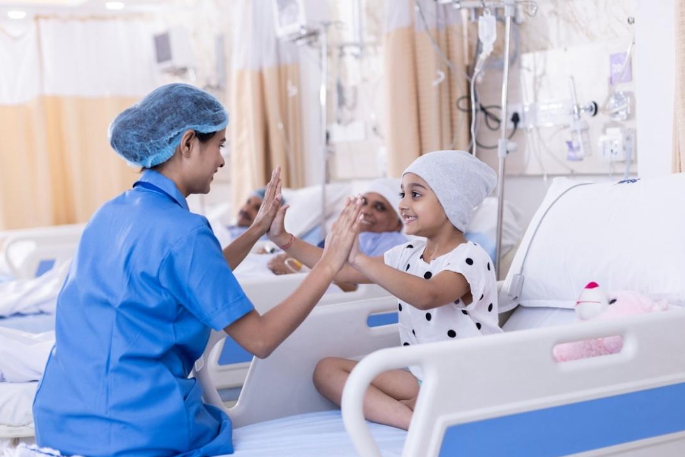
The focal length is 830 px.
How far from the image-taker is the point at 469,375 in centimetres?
139

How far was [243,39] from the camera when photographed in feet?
16.6

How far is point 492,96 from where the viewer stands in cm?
353

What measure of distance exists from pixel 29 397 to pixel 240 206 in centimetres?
316

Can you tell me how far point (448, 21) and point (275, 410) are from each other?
7.17 ft

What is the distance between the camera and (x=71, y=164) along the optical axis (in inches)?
244

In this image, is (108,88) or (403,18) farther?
(108,88)

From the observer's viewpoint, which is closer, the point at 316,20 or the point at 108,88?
the point at 316,20

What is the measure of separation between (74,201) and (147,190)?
16.1 feet

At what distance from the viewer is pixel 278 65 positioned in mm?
5109

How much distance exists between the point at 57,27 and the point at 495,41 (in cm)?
391

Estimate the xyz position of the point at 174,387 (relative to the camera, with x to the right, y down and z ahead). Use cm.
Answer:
(-30, 29, 152)

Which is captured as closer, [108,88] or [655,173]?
[655,173]

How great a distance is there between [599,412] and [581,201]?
0.72 metres

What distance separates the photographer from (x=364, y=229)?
3.51 metres

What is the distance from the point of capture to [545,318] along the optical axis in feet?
6.68

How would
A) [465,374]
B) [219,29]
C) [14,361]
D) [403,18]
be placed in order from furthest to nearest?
[219,29] → [403,18] → [14,361] → [465,374]

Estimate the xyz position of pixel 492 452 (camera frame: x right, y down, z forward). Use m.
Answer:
(0.25, 0.38, 1.42)

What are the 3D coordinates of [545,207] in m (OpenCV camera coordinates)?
(0.54, -0.06, 2.19)

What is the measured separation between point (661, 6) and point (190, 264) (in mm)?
1635

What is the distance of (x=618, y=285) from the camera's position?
1858 millimetres

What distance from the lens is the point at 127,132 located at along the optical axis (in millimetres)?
1580

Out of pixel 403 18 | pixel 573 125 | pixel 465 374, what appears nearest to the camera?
pixel 465 374
